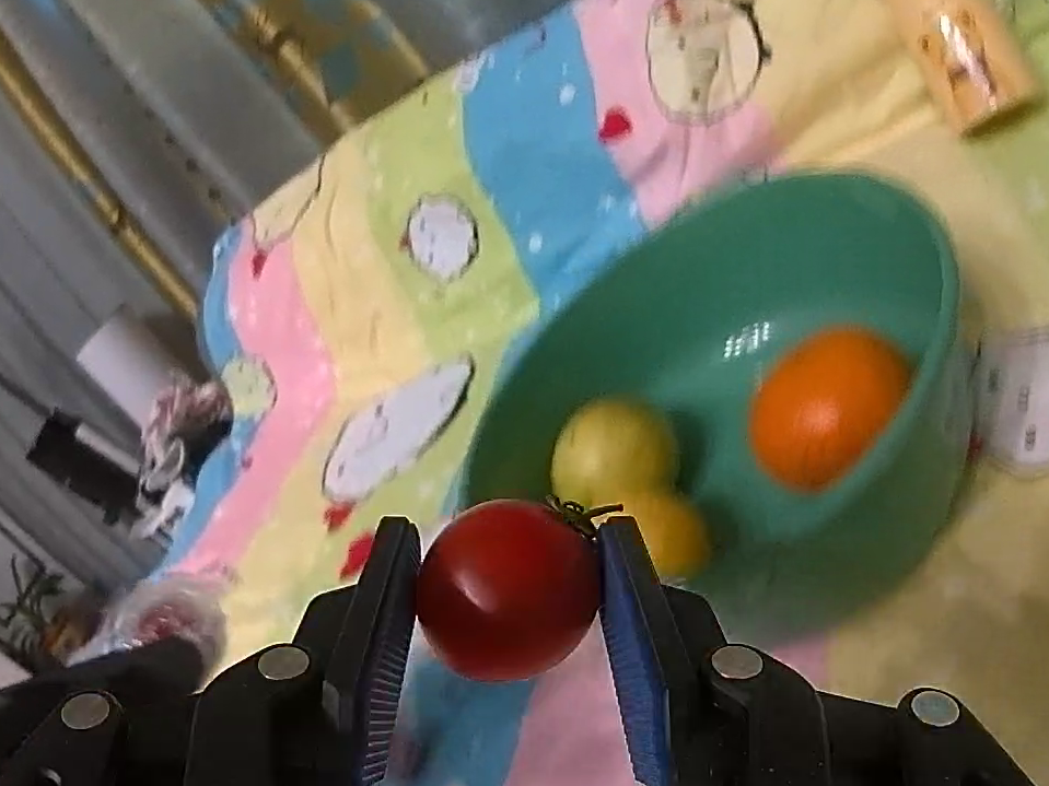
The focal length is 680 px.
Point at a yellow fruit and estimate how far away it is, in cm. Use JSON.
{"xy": [617, 445], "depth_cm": 27.4}
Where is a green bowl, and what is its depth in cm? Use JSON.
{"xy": [708, 302], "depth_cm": 31.8}
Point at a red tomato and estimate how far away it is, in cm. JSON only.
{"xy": [508, 594], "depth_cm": 10.9}
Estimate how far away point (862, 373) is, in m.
0.201
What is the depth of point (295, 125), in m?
1.080
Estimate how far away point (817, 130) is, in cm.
41.7
